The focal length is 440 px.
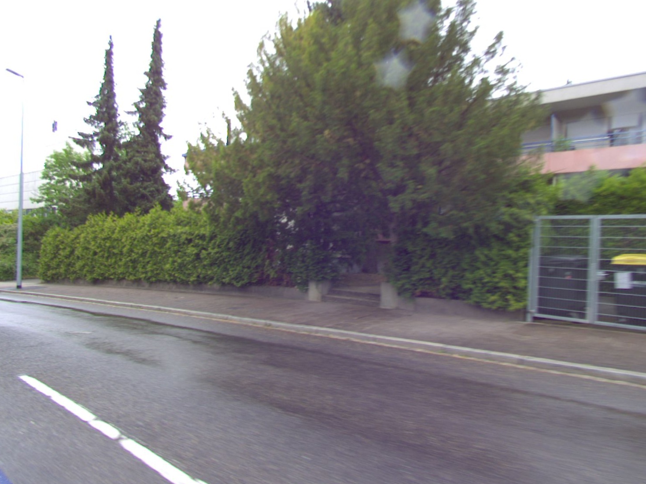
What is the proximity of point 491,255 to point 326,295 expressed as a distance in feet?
16.3

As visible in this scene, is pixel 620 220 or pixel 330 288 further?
pixel 330 288

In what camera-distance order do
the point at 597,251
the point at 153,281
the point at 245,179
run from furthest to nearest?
the point at 153,281 → the point at 245,179 → the point at 597,251

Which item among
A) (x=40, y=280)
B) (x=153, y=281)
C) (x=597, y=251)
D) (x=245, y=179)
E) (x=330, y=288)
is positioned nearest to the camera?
(x=597, y=251)

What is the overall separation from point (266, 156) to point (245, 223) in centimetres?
524

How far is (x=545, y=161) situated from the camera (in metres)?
9.67

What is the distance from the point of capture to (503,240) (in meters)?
9.15

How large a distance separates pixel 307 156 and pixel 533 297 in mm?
5435

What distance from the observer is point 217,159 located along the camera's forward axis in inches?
459

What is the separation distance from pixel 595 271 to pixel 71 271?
23.0 metres

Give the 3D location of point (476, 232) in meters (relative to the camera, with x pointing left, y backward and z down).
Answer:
(-3.30, -9.38, -0.19)

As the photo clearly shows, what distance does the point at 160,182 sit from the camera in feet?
83.0

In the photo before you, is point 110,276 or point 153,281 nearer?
point 153,281

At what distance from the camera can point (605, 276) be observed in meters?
8.00

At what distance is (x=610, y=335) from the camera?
303 inches

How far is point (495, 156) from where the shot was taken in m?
8.24

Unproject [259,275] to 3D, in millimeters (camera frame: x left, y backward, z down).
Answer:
(2048, -14190, 1043)

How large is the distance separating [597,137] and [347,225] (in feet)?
37.9

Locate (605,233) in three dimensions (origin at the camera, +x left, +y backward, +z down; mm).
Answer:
(-6014, -9286, -167)

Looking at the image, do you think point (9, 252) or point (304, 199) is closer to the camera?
point (304, 199)

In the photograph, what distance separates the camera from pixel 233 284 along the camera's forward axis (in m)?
15.1

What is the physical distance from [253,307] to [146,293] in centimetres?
696

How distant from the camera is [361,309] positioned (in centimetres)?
1094
